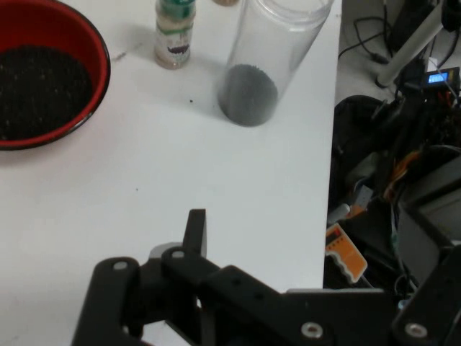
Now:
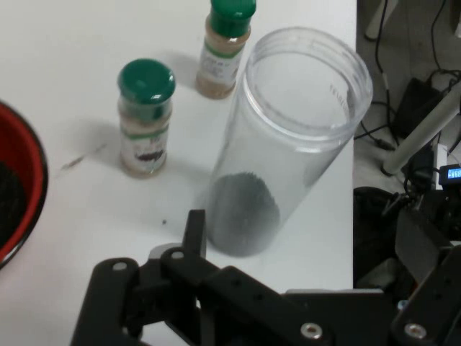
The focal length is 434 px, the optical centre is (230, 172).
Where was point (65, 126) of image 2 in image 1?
[109, 28]
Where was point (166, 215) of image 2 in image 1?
[192, 97]
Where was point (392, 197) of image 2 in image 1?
[381, 103]
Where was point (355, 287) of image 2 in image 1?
[344, 179]
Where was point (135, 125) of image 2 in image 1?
[169, 22]
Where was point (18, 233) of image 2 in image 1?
[95, 98]
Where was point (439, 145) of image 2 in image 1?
[430, 59]
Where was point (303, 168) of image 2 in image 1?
[292, 44]
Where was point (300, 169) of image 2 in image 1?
[290, 45]
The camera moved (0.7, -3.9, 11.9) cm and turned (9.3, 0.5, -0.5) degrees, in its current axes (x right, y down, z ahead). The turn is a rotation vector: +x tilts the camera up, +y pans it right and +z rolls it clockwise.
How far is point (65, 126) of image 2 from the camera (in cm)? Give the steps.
In image 1: (109, 28)
Lens distortion: small
Without the rotation = (109, 28) rotated by (-9.3, -0.5, 0.5) degrees = (111, 102)
Shift in x = 111 - 65 = 46 px
Pixels from centre = 111 - 230 = -119 px
Depth = (focal length * move right - pixels from centre * move ahead) / shift = (434 * 0.7 - (-119) * 11.9) / 46 = (303.8 - (-1416.1)) / 46 = 1719.9 / 46 = 37.4 cm
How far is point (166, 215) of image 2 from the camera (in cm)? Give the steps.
In image 1: (192, 97)
Lens distortion: small
Without the rotation = (192, 97) rotated by (-9.3, -0.5, 0.5) degrees = (189, 168)
Shift in y = 168 - 215 = -47 px
Pixels from centre = 168 - 172 = -4 px
Depth = (focal length * move down - pixels from centre * move ahead) / shift = (434 * (-3.9) - (-4) * 11.9) / (-47) = (-1692.6 - (-47.6)) / (-47) = -1645 / (-47) = 35.0 cm
